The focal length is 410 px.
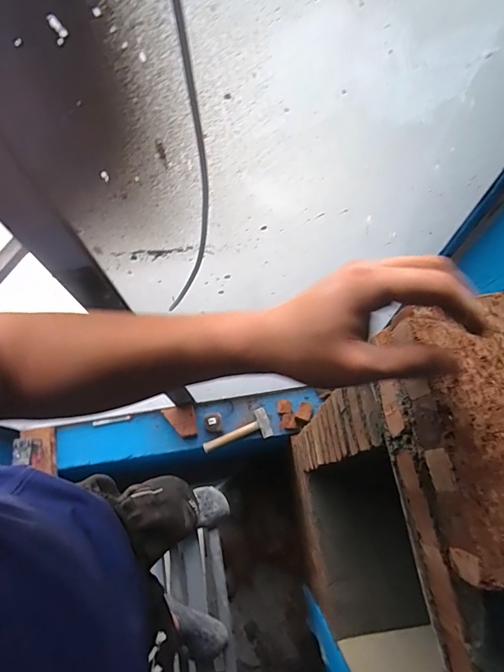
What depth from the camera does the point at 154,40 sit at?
323 millimetres

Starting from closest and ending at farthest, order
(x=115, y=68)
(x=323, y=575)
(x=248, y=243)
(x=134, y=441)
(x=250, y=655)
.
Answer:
1. (x=115, y=68)
2. (x=248, y=243)
3. (x=323, y=575)
4. (x=134, y=441)
5. (x=250, y=655)

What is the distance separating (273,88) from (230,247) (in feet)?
0.82

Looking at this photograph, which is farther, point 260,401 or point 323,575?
point 260,401

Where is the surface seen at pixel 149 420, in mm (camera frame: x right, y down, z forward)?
(-371, 305, 1493)

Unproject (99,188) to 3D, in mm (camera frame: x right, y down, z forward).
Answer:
(-169, -163, 456)

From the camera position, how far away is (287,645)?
72.53 inches

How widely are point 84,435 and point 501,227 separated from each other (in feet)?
4.57

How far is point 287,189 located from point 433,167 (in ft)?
0.60

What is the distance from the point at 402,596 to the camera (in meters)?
1.08

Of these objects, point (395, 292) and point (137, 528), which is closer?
point (395, 292)

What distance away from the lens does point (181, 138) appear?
413 mm

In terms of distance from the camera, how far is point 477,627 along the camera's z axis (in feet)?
1.03

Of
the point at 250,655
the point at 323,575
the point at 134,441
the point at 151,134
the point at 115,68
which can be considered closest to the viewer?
the point at 115,68

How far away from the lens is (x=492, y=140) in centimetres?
48.0

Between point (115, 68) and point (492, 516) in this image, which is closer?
point (492, 516)

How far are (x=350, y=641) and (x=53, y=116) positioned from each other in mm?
1303

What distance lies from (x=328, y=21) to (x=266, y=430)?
1.28 metres

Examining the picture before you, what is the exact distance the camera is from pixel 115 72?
34.1 centimetres

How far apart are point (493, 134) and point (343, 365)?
401mm

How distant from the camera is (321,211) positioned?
55.8 centimetres

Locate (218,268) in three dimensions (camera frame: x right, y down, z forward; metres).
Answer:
(-0.053, -0.105, 0.646)

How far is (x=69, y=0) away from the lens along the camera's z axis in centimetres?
28.8
